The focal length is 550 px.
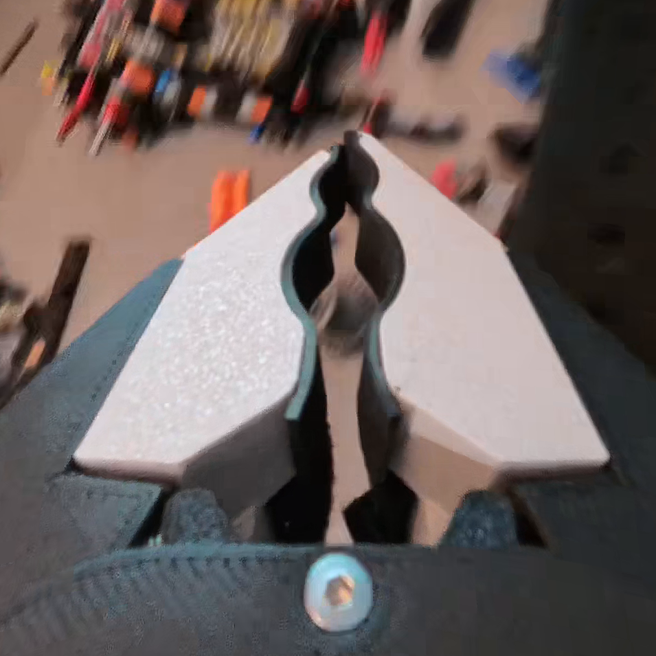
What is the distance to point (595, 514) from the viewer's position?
64 millimetres

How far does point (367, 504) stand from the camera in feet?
0.596

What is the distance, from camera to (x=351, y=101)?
201mm

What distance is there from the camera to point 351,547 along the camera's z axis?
2.29 inches

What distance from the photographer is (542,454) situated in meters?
0.069

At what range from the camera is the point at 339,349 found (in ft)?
0.637

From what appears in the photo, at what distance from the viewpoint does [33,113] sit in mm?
337

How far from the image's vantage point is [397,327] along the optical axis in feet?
0.272
